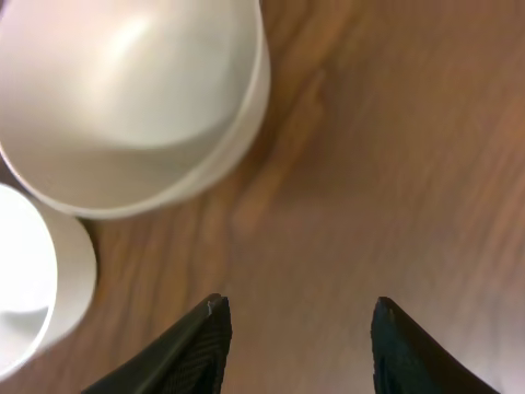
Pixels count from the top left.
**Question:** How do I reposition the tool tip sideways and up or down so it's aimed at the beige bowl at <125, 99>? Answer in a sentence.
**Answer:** Depth aside, aligning with the beige bowl at <125, 99> needs a move of 12.5 centimeters left and 2.9 centimeters up.

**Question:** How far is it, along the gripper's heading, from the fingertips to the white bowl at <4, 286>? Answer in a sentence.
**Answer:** The forward distance from the fingertips along the gripper's axis to the white bowl at <4, 286> is 13.7 centimeters.

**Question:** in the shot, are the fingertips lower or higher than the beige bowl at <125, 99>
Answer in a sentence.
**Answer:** In the shot, the fingertips appear lower than the beige bowl at <125, 99>.

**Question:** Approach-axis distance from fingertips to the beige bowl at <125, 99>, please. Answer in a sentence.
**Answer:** In the pointing direction, the distance still to close between the jaws and the beige bowl at <125, 99> is 18.8 centimeters.

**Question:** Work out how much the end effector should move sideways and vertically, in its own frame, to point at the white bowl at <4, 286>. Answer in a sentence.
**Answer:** Aligning the claw with the white bowl at <4, 286> in the gripper's frame takes 21.8 centimeters left and 9.9 centimeters down.

